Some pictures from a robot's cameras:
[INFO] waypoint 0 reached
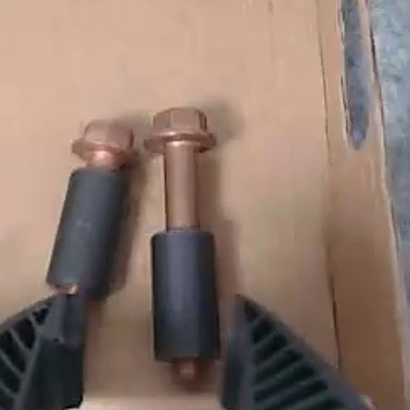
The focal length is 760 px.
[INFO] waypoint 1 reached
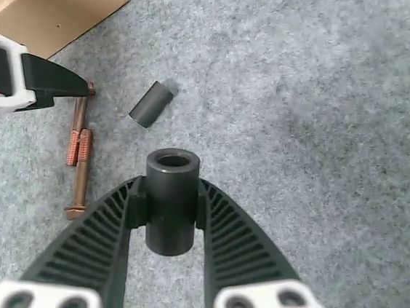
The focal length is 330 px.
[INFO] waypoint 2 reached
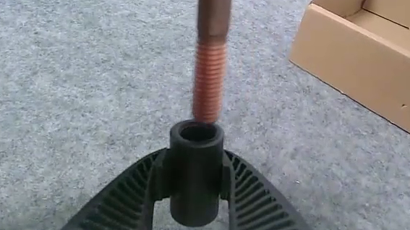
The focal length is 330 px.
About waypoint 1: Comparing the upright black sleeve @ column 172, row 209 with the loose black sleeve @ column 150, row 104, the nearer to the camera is the upright black sleeve.
